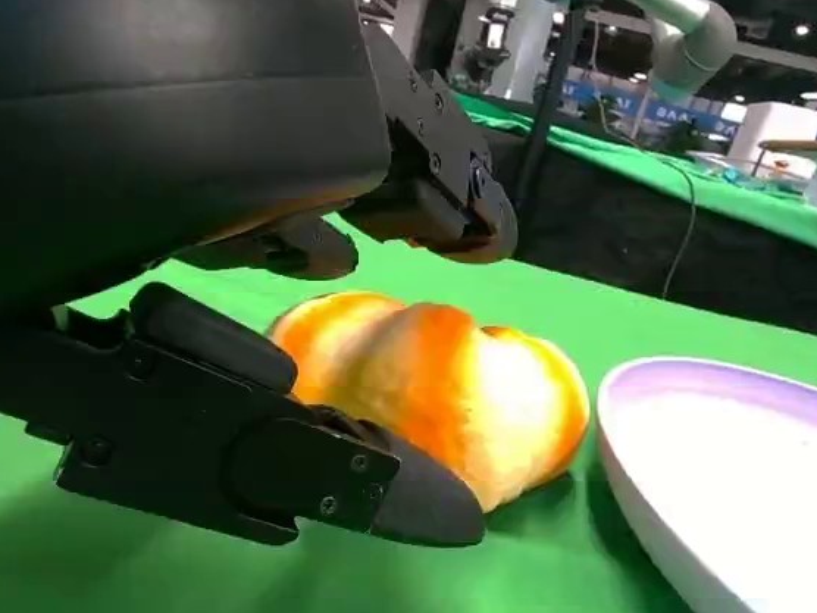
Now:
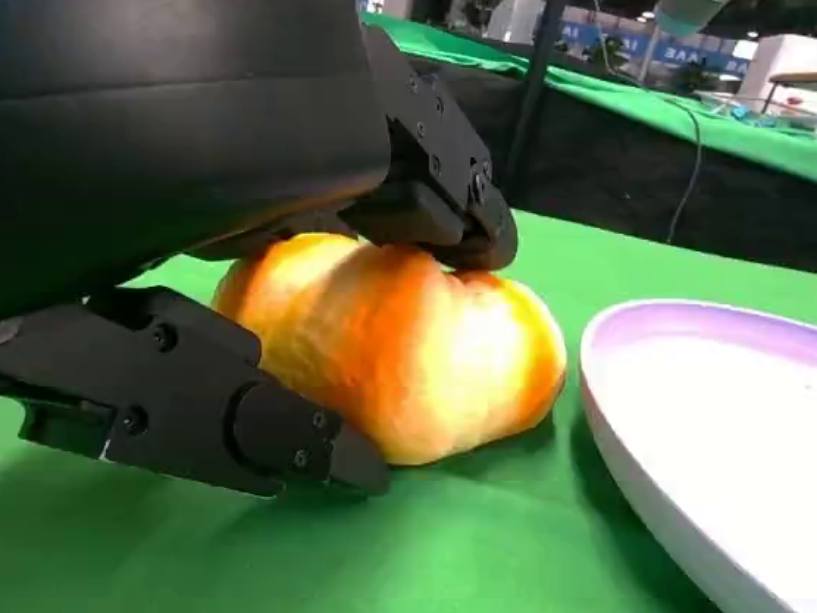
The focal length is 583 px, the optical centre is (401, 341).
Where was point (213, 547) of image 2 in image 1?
[259, 590]
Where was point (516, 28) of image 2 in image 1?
[517, 86]
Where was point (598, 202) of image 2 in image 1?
[596, 255]
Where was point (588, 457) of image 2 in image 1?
[605, 509]
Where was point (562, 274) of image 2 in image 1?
[568, 328]
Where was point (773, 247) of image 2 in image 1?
[765, 305]
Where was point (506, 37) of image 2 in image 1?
[507, 95]
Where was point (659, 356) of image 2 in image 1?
[667, 413]
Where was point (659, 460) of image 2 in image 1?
[672, 515]
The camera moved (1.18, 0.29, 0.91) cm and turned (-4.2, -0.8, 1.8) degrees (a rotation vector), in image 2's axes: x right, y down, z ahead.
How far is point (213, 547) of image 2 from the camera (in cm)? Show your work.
In image 1: (259, 590)
Lens distortion: small
Corrected for the turn = (259, 590) rotated by (4.2, 0.8, -1.8) degrees = (278, 544)
Parallax in x = 278 - 213 = 65 px
Pixels from centre = 278 - 401 = -123 px
Depth = (focal length * move right - pixels from centre * move ahead) / parallax = (583 * 1.18 - (-123) * 0.91) / 65 = (687.94 - (-111.93)) / 65 = 799.87 / 65 = 12.3 cm
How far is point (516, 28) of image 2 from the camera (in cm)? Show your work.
In image 1: (517, 86)
Lens distortion: small
Corrected for the turn = (517, 86) rotated by (4.2, 0.8, -1.8) degrees = (521, 29)
Parallax in x = 521 - 516 = 5 px, too small to triangulate
Depth ≈ 156.6 cm
